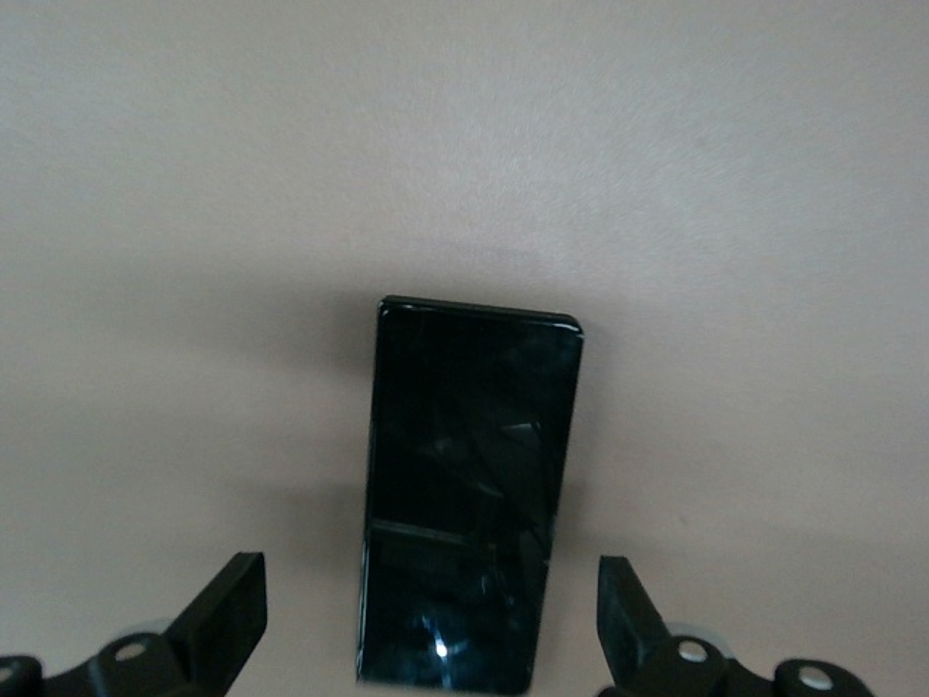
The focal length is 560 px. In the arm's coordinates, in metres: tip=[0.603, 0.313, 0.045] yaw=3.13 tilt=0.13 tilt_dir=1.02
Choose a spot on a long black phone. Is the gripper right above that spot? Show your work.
Long black phone: pixel (468, 487)
Where the gripper would land: (447, 507)
Error right in the picture ≈ 0.008 m
Error up in the picture ≈ 0.008 m
Picture right, in the arm's axes = (cos(yaw), sin(yaw)) = (cos(3.13), sin(3.13)) = (-1.000, 0.012)
Picture up, in the arm's axes = (-sin(yaw), cos(yaw)) = (-0.012, -1.000)
Move = error right × picture right + error up × picture up = 0.008 × (-1.000, 0.012) + 0.008 × (-0.012, -1.000) = (-0.008, -0.008) m
Target = tip + move = (0.603, 0.313) + (-0.008, -0.008) = (0.595, 0.305) m
Distance to move = √((-0.008)² + (-0.008)²) = 0.011 m
Lined up (within 0.02 m)? 0.011 < 0.02, so yes
